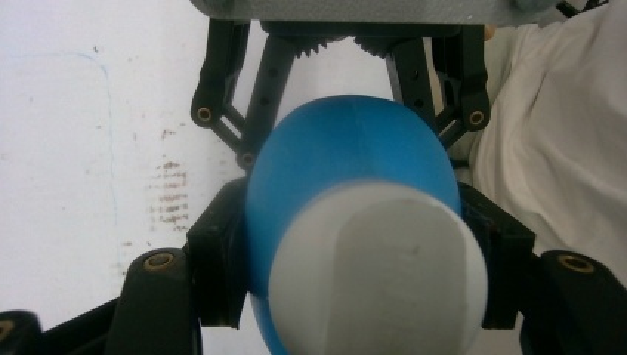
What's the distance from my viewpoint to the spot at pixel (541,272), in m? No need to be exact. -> 0.07 m
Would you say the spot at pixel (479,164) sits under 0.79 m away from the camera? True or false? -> True
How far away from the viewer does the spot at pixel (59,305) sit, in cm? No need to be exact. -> 34 cm
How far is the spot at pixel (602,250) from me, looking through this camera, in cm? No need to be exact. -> 32 cm
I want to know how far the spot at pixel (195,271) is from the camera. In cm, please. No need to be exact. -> 7 cm
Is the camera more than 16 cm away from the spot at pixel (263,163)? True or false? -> False
